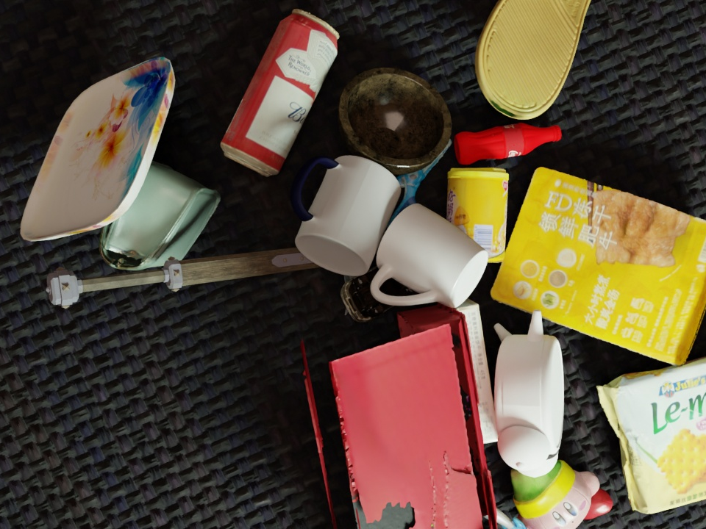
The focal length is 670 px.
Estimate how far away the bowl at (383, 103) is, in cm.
72.8
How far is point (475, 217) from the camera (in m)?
0.710
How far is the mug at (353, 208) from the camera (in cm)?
68.0
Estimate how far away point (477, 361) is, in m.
0.733
